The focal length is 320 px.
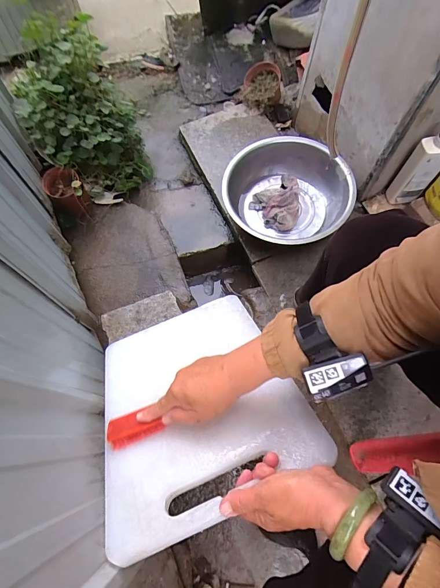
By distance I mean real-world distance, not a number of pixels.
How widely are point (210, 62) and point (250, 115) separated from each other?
0.304 metres

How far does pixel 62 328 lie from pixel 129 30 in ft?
4.222

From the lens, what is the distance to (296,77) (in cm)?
116.1

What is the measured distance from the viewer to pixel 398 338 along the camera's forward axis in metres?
0.336

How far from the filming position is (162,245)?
0.923m

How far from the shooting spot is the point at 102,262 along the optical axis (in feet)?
2.992

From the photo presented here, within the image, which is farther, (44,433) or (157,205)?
(157,205)

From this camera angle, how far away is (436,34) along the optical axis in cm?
62.7

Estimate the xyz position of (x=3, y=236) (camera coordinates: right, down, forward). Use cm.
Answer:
(-30.6, -8.1, 45.7)

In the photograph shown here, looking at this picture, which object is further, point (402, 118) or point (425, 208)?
point (425, 208)

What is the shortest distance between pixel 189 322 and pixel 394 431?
0.525 m

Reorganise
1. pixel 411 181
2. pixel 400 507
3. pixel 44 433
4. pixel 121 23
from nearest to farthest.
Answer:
pixel 400 507 < pixel 44 433 < pixel 411 181 < pixel 121 23

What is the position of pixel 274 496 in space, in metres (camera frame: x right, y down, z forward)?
(0.057, 0.211, 0.338)

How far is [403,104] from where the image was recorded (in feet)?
2.417

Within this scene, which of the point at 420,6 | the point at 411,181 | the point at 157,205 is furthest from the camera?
the point at 157,205

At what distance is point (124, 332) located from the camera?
689 millimetres

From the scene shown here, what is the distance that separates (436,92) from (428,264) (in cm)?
63.5

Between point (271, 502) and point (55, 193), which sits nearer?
point (271, 502)

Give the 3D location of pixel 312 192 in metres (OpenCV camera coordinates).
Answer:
(0.281, -0.307, 0.978)

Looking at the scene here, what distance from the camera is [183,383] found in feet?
1.424

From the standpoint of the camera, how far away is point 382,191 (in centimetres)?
97.4

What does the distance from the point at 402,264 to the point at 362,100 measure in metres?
0.728

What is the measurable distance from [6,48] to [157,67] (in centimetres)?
52.1
